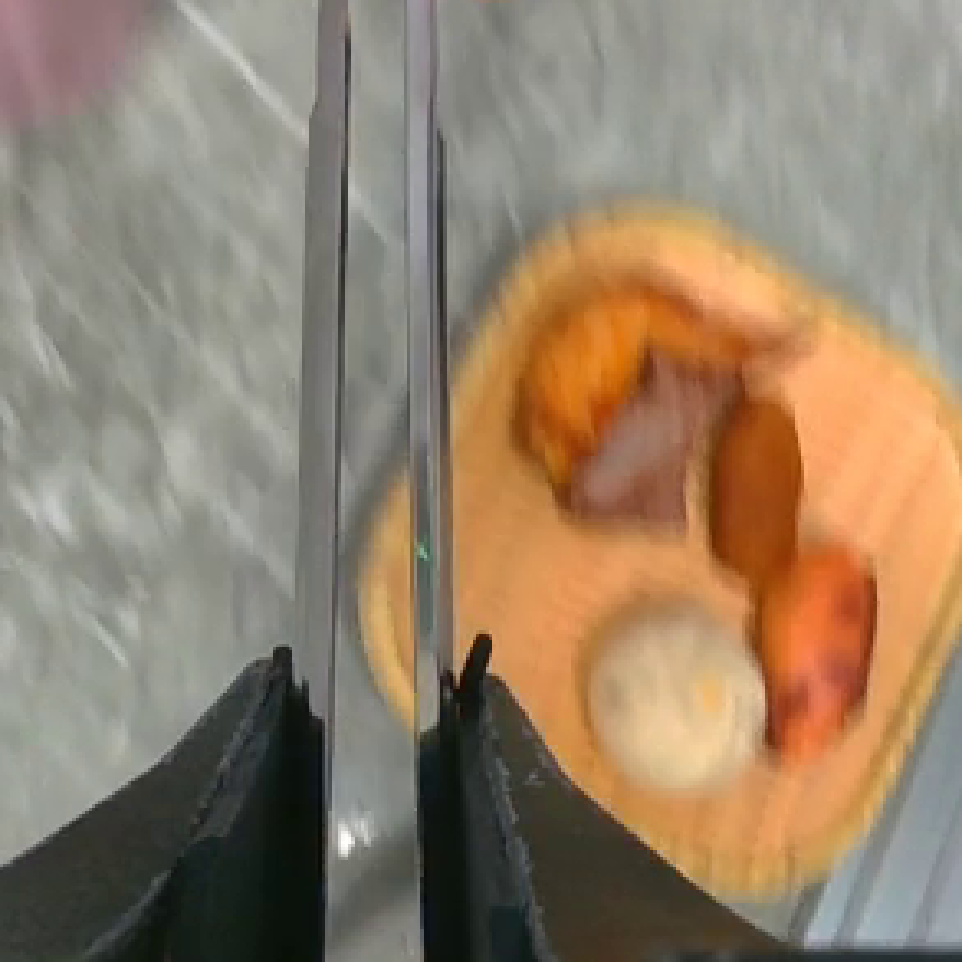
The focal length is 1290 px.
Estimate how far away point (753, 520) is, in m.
0.43
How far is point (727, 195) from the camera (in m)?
0.46
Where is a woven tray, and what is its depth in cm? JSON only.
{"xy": [894, 471], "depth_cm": 45.4}
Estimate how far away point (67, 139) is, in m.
0.40
